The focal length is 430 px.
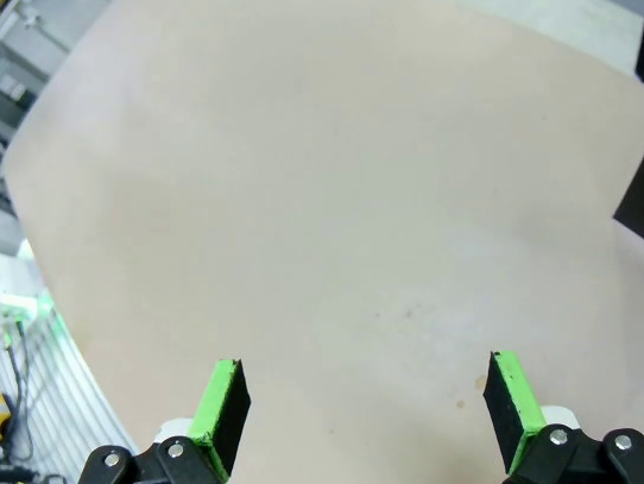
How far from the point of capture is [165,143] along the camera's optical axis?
0.524 meters

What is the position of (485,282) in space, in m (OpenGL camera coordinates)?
(0.128, -0.031, -0.323)

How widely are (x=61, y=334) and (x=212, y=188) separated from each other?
518 mm

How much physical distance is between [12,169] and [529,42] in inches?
36.39

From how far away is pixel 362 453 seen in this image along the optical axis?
0.318 meters

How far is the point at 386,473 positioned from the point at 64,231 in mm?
547

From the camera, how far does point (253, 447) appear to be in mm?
356

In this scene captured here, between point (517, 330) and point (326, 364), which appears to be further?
point (326, 364)

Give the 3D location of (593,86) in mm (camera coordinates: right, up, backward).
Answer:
(251, 148, -330)

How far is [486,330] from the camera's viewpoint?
1.023 ft

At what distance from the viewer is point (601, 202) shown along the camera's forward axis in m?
0.301

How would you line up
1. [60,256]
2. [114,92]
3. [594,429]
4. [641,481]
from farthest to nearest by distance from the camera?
1. [114,92]
2. [60,256]
3. [594,429]
4. [641,481]

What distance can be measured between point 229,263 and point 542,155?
0.310 m

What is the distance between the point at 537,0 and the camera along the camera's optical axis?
1.370 m

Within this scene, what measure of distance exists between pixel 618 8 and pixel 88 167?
5.901ft

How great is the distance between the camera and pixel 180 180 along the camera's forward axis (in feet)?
1.610

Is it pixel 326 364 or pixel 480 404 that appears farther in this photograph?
pixel 326 364

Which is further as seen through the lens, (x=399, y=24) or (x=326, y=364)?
(x=399, y=24)

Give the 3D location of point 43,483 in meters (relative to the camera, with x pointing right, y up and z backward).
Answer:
(-0.525, -0.439, -0.593)

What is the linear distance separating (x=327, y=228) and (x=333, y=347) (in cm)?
10.7

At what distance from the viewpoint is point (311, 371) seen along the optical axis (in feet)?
1.172

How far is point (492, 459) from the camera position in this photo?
27.8 cm

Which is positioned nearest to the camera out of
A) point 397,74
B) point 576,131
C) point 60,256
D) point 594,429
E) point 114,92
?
point 594,429
